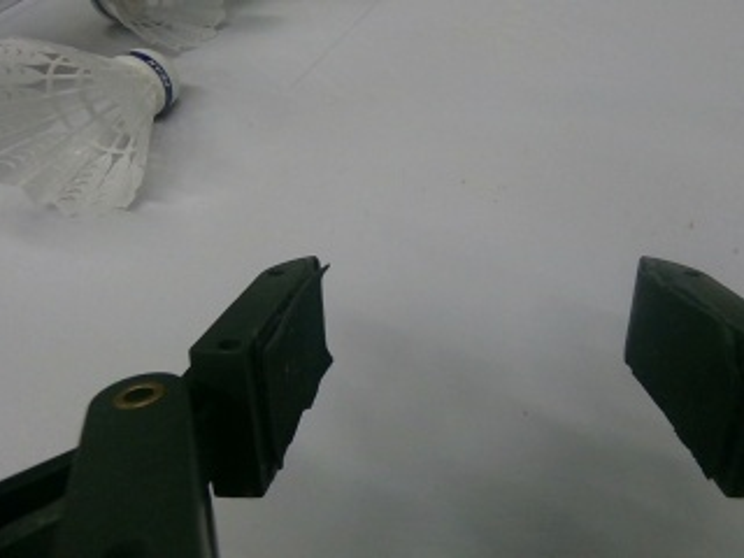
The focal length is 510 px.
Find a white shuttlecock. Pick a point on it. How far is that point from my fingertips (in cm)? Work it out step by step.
Where the fingertips would meet: at (476, 308), depth ≈ 11.2 cm
White shuttlecock: at (54, 105), depth ≈ 19.0 cm
Ahead = object depth - fingertip depth = 19.0 - 11.2 = 7.8 cm
Right of the fingertips ≈ -15.4 cm
Down from the fingertips ≈ -7.2 cm
Distance = √(ahead² + right² + down²) = √(7.8² + (-15.4)² + (-7.2)²) = 18.7 cm
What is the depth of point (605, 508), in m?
0.109
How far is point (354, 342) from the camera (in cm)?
14.1
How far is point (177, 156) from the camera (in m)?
0.204
